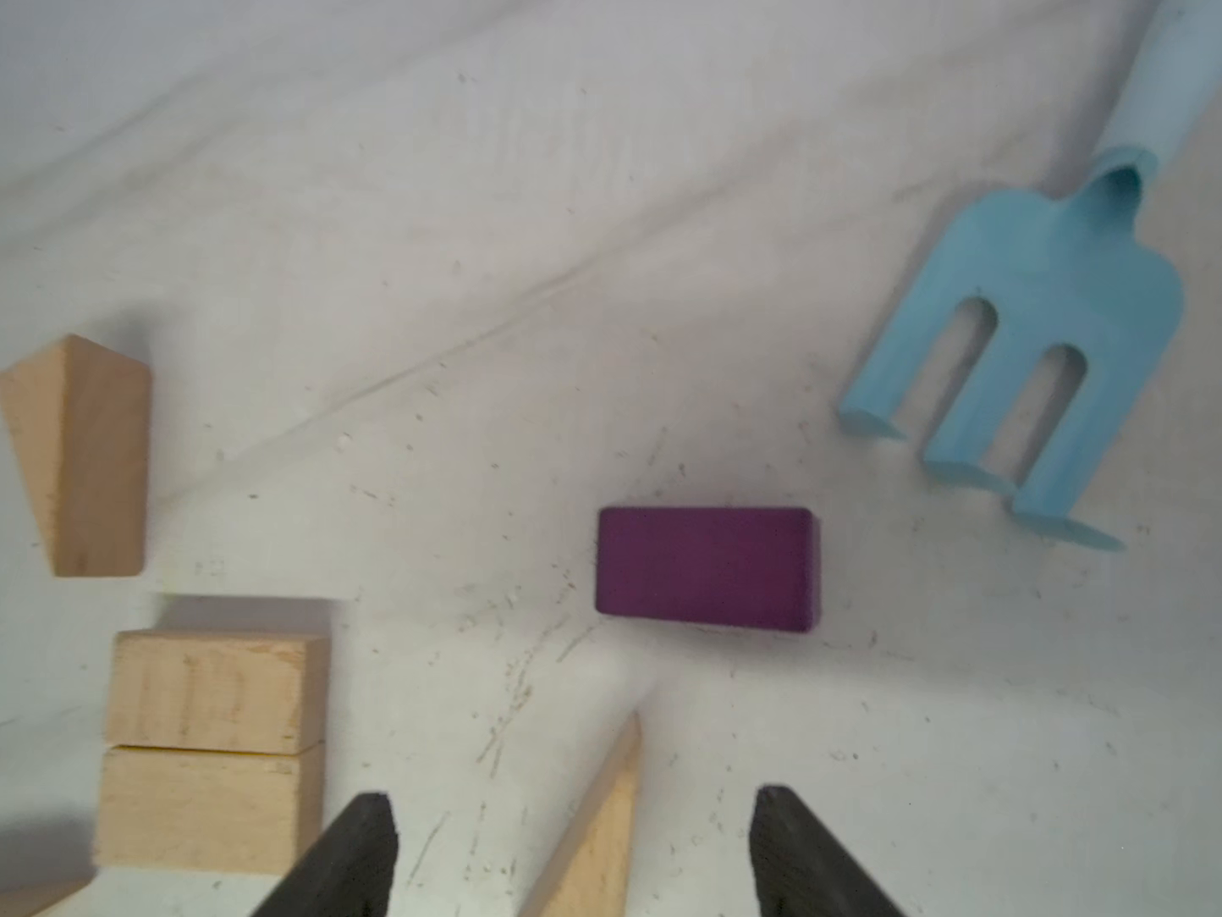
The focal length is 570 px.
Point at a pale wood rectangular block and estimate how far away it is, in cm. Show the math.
Pixel: (195, 809)
Edge pixels: (100, 802), (320, 810)
Span in the image = √((320 - 100)² + (810 - 802)²) = 220 px
Physical span ≈ 6.3 cm
Distance from the camera = focal length × physical span / span in the image = 570 × 6.3 / 220 = 16.3 cm
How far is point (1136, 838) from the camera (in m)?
0.150
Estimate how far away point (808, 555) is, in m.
0.145
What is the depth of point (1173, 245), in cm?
16.8
